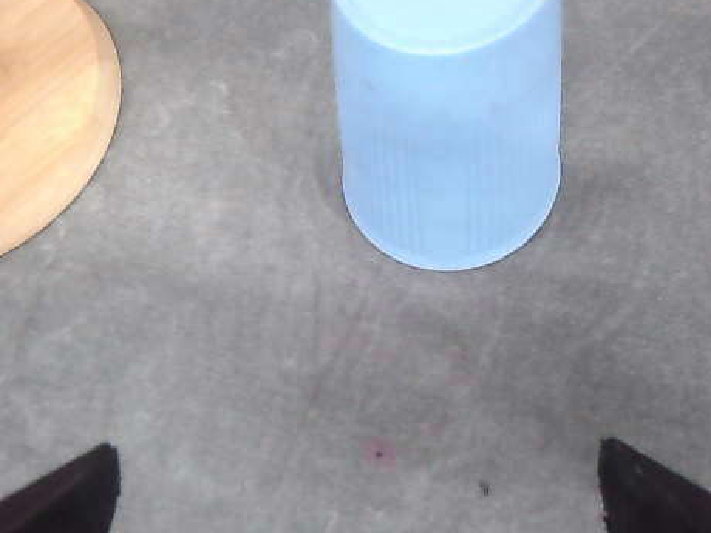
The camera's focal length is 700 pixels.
From the spot at (152, 272) to the inverted cup @ (447, 101) it is 14.9 centimeters.
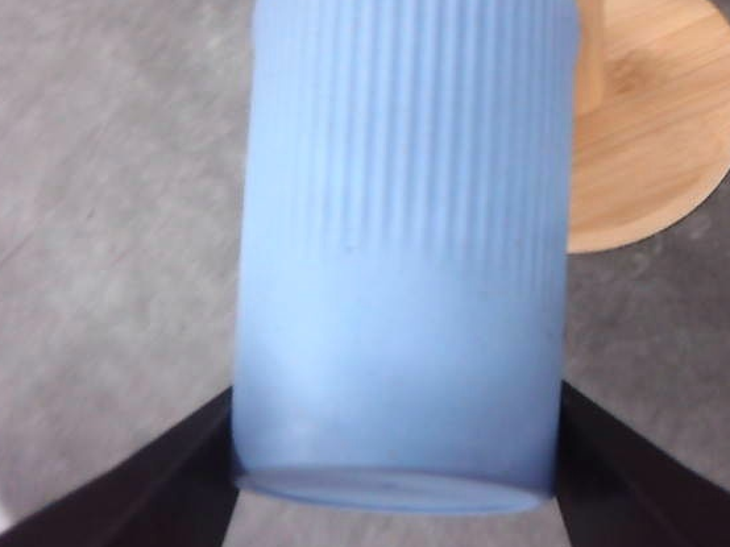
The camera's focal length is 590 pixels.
From the spot at (8, 371) to the held cup @ (405, 233) it is 37.1 centimeters.
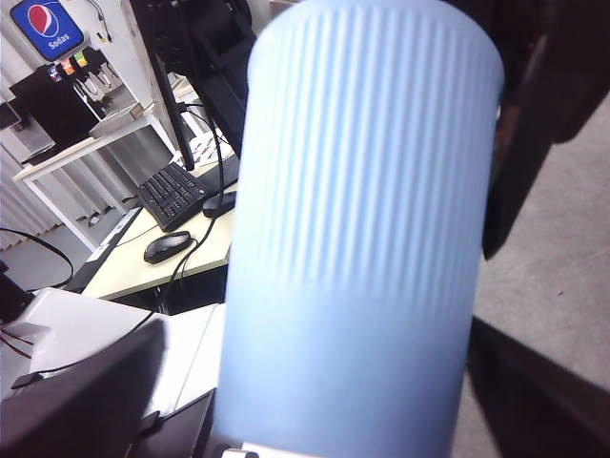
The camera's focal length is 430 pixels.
From the mouse @ (169, 246) to the keyboard @ (176, 195) it is 23.2 centimeters.
